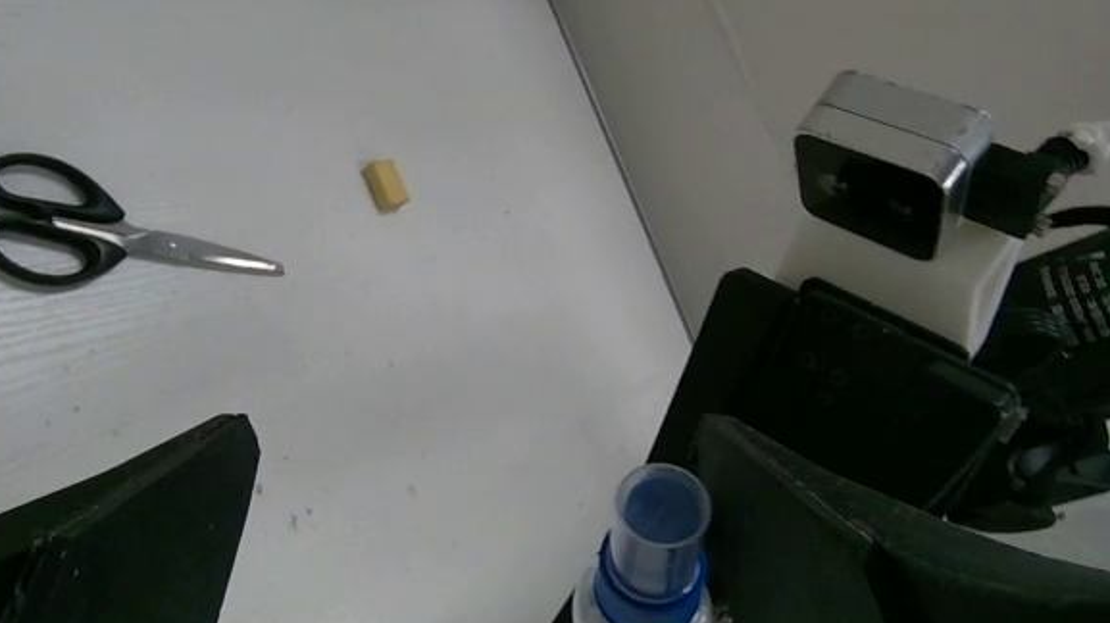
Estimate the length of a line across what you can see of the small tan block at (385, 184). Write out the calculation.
Actual size ≈ 3.6 cm
Endpoints: (375, 160), (396, 208)
Size in pixels = sqrt((396 - 375)^2 + (208 - 160)^2) = 52 px
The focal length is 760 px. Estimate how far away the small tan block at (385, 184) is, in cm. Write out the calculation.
Distance = focal length * actual size / size in pixels = 760 * 3.6 / 52 = 52.6 cm
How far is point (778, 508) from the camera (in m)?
0.108
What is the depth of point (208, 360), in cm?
39.7
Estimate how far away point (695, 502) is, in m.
0.142
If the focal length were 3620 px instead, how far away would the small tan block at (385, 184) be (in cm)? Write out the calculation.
Distance = focal length * actual size / size in pixels = 3620 * 3.6 / 52 = 250.6 cm
